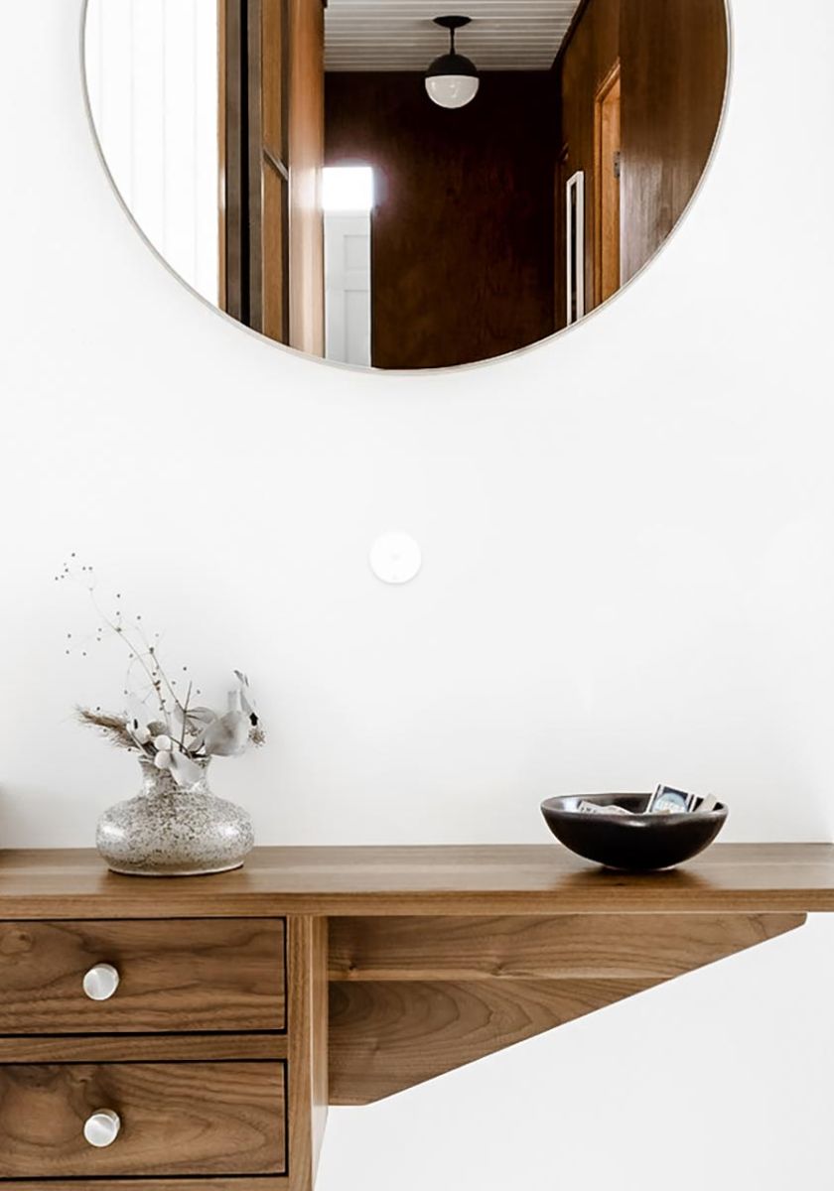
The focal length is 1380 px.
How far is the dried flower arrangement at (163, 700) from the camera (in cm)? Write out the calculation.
Endpoints: (55, 578), (260, 723)
Real span ~ 28.6 cm
Apparent span = sqrt((260 - 55)**2 + (723 - 578)**2) = 251 px
Depth = focal length * real span / apparent span = 1380 * 28.6 / 251 = 157.2 cm
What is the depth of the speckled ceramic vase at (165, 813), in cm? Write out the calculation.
Endpoints: (96, 831), (253, 832)
Real span ~ 17.1 cm
Apparent span = sqrt((253 - 96)**2 + (832 - 831)**2) = 157 px
Depth = focal length * real span / apparent span = 1380 * 17.1 / 157 = 150.3 cm
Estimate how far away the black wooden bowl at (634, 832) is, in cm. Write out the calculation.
Endpoints: (540, 811), (728, 811)
Real span ~ 19.9 cm
Apparent span = 728 - 540 = 188 px
Depth = focal length * real span / apparent span = 1380 * 19.9 / 188 = 146.1 cm
